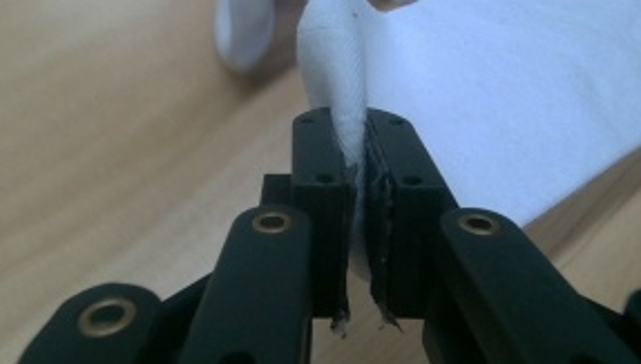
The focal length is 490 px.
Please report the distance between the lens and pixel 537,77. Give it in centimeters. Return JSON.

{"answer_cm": 17}

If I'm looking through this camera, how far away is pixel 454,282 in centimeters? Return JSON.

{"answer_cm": 7}

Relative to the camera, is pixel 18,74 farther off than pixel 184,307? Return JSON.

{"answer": true}

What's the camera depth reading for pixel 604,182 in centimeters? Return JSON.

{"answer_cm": 16}

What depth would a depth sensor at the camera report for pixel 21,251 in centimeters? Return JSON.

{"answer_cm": 14}

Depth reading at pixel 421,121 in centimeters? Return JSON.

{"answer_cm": 15}

